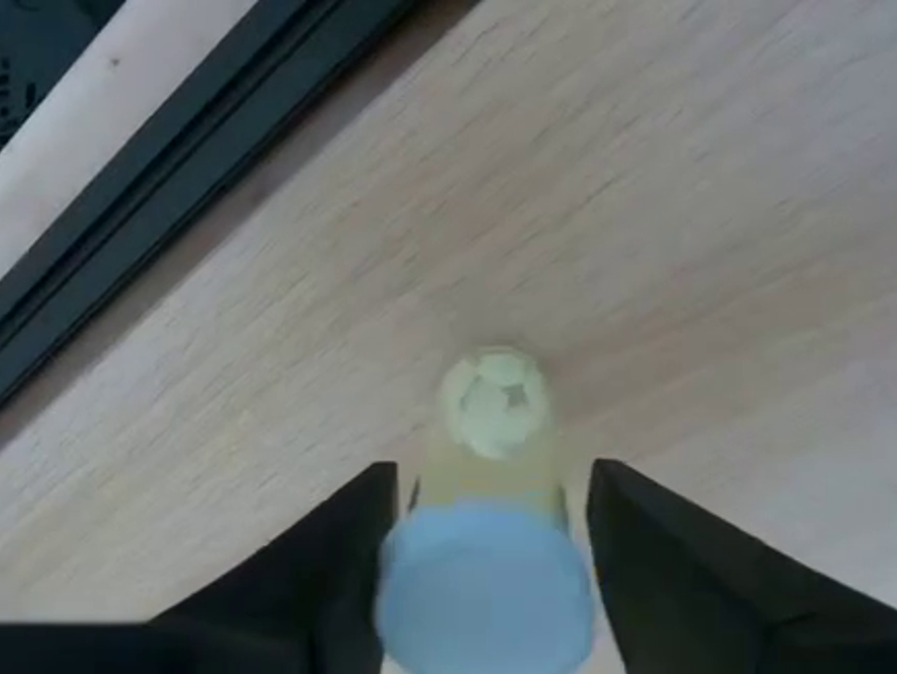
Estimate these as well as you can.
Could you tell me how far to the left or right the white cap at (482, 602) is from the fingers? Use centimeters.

left: 0.4 cm

